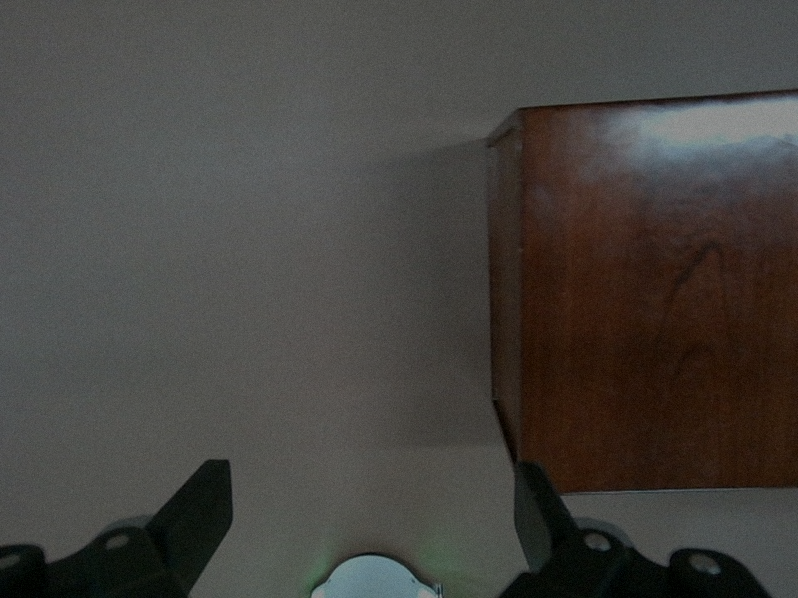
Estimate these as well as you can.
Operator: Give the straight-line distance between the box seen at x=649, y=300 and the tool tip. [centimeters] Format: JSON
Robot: {"result_cm": 33.5}
